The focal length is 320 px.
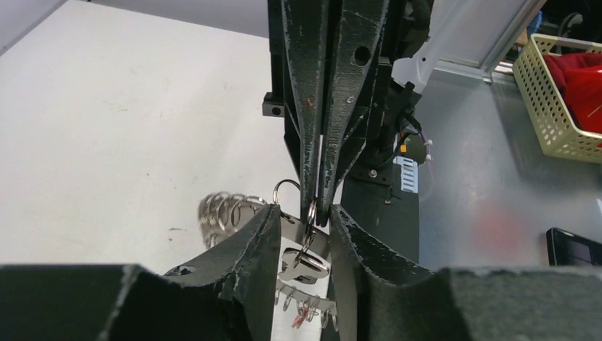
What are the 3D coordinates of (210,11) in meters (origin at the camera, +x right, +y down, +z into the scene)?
(-0.206, -0.361, 0.722)

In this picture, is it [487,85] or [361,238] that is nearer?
[361,238]

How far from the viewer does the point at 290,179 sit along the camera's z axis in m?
0.50

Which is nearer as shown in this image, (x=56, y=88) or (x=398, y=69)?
(x=398, y=69)

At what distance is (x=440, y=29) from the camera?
1.318 feet

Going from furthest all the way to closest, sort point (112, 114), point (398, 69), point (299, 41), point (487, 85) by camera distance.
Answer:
1. point (487, 85)
2. point (112, 114)
3. point (398, 69)
4. point (299, 41)

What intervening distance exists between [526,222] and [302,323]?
411 millimetres

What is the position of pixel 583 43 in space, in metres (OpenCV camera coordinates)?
(0.640, -0.288, 0.695)

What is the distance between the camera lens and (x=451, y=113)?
2.096 ft

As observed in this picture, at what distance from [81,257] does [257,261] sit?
1.397 feet

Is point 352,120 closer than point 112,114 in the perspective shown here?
Yes

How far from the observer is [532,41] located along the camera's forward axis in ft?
2.20

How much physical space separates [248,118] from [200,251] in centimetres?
24.6

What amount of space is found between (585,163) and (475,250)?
0.35 metres

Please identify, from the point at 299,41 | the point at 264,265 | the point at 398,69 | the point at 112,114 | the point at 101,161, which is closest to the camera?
the point at 264,265

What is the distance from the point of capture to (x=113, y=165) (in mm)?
479

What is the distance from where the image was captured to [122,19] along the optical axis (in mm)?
664

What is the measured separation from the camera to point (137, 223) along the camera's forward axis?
434 mm

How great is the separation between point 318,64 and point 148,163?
1.394ft

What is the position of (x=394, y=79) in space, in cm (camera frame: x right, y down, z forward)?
(13.0, -12.7, 43.7)

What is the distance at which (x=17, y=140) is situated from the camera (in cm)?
48.4

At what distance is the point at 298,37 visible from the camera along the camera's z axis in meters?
0.14

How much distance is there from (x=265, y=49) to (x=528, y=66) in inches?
22.72
